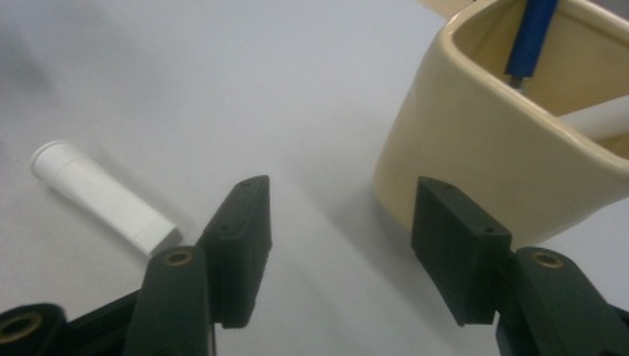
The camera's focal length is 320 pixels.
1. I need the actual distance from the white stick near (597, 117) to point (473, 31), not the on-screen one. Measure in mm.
57 millimetres
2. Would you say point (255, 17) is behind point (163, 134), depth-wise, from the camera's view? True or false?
true
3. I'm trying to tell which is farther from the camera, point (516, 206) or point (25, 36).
point (25, 36)
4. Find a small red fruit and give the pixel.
I don't see any small red fruit in this image.
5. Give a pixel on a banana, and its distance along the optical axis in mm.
No banana in view, so I can't say.
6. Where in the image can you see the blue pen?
(531, 37)
